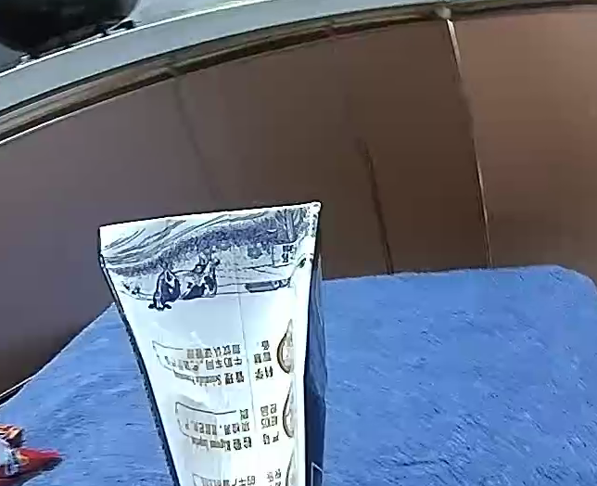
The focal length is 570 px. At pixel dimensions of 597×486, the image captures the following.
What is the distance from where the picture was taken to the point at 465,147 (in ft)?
3.75

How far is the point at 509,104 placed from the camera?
104.0 centimetres

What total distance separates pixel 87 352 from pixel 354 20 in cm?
69.4

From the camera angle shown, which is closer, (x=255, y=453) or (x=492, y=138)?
(x=255, y=453)

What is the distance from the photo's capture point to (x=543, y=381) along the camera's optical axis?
38.3 centimetres

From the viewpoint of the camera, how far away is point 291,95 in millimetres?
876

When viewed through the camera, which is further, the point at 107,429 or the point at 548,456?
the point at 107,429

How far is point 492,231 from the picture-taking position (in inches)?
47.02

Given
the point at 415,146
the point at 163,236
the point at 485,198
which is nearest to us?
the point at 163,236

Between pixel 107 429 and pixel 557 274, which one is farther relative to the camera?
pixel 557 274

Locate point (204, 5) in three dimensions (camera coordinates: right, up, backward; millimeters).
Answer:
(-220, 620, -1361)

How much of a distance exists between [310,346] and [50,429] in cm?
46.2

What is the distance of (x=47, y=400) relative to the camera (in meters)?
0.53

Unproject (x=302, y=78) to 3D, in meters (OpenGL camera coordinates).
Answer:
(0.011, 0.264, -0.883)

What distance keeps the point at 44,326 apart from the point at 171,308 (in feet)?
2.16

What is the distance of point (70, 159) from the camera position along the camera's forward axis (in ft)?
2.25

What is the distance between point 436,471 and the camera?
327mm

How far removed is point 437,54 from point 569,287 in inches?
27.41

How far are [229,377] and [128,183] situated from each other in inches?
26.76

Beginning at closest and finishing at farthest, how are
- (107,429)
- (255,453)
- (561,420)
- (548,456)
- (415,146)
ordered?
1. (255,453)
2. (548,456)
3. (561,420)
4. (107,429)
5. (415,146)

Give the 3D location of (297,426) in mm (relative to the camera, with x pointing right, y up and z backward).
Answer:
(0, -31, -92)

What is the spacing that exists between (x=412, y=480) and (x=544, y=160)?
34.14 inches

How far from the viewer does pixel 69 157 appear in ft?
2.25
